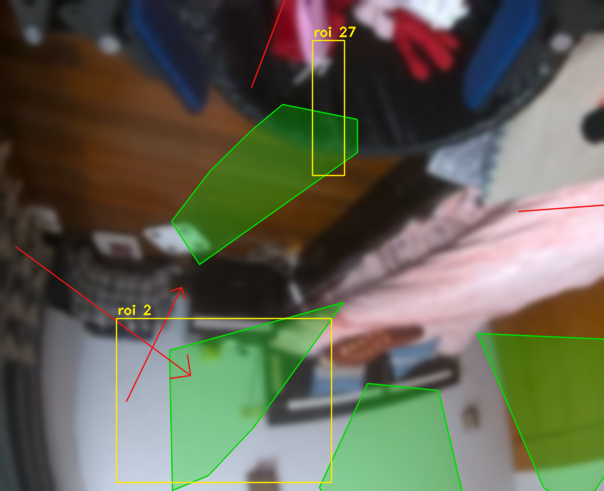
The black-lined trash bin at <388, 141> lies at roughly 0.32 m from the camera.
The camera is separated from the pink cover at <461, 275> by 0.94 m.
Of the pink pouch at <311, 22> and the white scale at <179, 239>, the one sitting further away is the white scale.
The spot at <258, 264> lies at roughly 1.93 m from the camera.
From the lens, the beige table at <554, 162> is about 0.39 m away.
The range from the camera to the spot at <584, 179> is 0.44 m.
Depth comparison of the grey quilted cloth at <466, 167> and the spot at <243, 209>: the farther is the spot at <243, 209>.
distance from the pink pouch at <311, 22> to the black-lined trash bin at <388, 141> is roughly 0.15 m
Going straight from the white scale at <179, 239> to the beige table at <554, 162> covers 1.59 m.
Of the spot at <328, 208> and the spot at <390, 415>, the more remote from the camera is the spot at <390, 415>.
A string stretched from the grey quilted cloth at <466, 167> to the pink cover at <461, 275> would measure 0.52 m.
